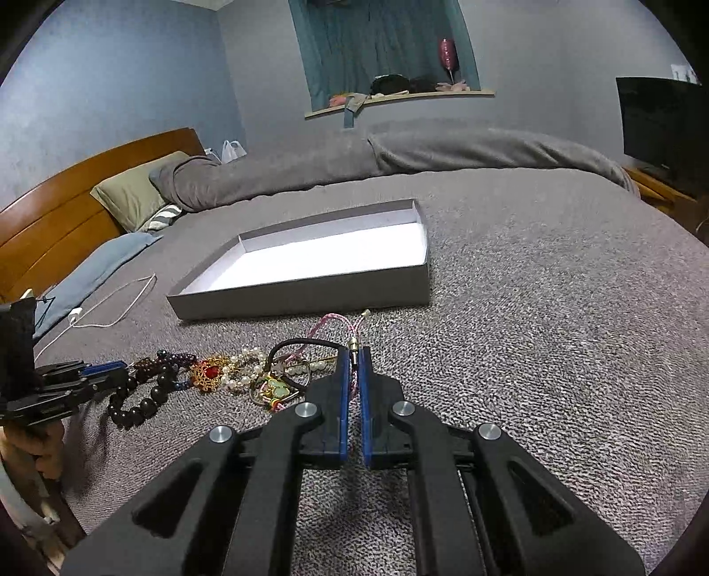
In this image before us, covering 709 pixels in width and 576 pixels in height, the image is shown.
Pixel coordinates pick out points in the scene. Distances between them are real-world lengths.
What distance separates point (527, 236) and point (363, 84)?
9.220 feet

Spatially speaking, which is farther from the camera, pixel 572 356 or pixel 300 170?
pixel 300 170

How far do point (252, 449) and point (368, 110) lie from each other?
2463 millimetres

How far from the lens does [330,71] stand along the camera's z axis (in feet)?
6.40

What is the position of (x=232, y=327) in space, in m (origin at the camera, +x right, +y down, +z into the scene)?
(-0.120, 0.038, 0.256)

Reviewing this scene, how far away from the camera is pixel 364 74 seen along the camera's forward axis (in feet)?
7.03

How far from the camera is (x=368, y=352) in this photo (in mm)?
119

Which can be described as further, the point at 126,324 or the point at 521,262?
the point at 126,324

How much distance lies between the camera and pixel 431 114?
1857 millimetres

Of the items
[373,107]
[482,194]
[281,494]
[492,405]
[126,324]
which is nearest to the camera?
[281,494]

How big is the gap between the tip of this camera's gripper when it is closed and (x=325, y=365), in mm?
63

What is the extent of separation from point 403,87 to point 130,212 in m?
2.20

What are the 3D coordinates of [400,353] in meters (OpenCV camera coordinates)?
(0.033, 0.043, 0.179)

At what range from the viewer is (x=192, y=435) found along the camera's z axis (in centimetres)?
14.5

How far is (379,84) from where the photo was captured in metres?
1.86

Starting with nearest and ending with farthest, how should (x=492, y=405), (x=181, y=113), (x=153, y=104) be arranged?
1. (x=492, y=405)
2. (x=153, y=104)
3. (x=181, y=113)

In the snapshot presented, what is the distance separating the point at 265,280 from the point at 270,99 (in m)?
2.48

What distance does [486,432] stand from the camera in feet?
0.22

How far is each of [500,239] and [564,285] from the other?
0.368 ft

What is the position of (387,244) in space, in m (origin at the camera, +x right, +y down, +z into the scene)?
(0.044, -0.056, 0.331)

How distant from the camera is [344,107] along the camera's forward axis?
1940 millimetres

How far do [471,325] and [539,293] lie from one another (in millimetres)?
72

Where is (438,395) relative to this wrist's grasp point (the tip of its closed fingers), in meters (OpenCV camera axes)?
(0.048, 0.023, 0.012)

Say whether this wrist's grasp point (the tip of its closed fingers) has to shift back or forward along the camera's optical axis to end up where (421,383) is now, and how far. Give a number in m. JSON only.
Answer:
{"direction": "forward", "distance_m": 0.024}

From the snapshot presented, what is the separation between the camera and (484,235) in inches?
11.76

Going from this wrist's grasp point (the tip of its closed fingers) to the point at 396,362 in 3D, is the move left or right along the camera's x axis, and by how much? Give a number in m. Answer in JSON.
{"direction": "right", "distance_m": 0.028}

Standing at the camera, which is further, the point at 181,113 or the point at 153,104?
the point at 181,113
